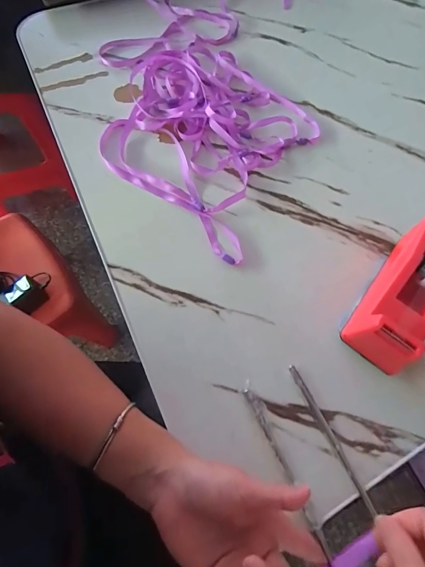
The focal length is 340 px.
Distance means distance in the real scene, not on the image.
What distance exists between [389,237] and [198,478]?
32.4cm

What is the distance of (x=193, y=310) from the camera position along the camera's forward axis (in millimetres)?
371

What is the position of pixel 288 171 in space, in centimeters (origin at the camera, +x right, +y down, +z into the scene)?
(10.2, -15.5, 42.9)

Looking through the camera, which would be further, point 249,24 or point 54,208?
point 54,208

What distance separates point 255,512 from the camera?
0.289 m

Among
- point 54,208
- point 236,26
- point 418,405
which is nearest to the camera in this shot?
point 418,405

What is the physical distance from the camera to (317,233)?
401 mm

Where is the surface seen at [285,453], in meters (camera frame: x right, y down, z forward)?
(0.066, 0.142, 0.327)

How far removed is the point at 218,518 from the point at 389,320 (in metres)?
0.205

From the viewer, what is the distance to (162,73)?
470 mm

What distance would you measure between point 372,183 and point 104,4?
1.877 feet

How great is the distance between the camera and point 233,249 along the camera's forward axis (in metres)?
0.388

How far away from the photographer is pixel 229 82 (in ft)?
1.587

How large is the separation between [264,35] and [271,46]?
0.097 ft

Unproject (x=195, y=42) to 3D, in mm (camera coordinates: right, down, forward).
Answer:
(-27, -405, 503)

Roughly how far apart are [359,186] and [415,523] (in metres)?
0.336

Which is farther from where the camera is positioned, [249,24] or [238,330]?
[249,24]

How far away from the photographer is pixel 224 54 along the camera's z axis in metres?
0.501

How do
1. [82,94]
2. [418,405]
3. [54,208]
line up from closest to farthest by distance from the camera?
[418,405]
[82,94]
[54,208]

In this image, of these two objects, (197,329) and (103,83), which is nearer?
(197,329)

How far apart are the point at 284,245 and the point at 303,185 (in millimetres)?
93

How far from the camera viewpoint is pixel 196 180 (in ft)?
1.390

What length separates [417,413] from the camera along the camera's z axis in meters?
0.339
